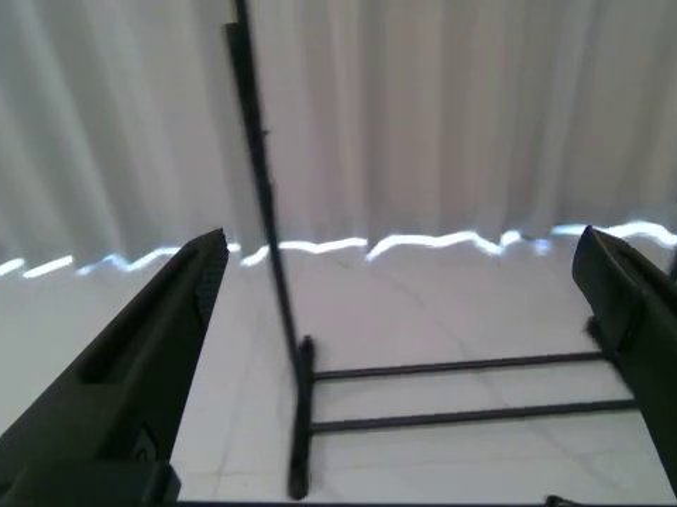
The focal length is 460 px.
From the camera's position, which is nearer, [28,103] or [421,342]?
[421,342]

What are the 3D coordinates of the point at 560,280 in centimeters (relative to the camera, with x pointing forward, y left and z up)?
(130.8, -65.5, -8.1)

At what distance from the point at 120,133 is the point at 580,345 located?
141.1 cm

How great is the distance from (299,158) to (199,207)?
14.47 inches

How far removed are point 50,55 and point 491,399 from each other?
1.406 meters

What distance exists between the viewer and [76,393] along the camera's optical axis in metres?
0.133

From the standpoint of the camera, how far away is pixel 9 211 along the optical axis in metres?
1.488

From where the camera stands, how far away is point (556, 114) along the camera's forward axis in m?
1.292

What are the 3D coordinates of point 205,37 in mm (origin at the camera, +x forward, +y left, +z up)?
(1215, 346, 567)

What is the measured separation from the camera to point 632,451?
2.697 ft

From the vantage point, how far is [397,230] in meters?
1.542

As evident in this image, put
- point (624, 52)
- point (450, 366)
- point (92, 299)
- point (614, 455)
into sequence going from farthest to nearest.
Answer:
point (92, 299), point (624, 52), point (450, 366), point (614, 455)

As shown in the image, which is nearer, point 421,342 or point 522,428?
point 522,428

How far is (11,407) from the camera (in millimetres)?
1079

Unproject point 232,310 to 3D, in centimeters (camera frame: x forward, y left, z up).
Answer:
(130.5, 29.6, -16.1)

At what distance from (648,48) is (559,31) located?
0.267 metres

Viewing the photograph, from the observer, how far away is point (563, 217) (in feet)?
4.924

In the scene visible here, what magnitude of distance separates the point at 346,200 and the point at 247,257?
1.218 ft

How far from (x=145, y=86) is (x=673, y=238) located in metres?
1.695

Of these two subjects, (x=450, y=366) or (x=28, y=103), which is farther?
(x=28, y=103)

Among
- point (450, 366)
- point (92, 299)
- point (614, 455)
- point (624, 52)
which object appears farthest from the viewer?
point (92, 299)

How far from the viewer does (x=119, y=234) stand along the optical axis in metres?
1.519

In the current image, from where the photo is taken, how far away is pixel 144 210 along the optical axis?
1.537 metres
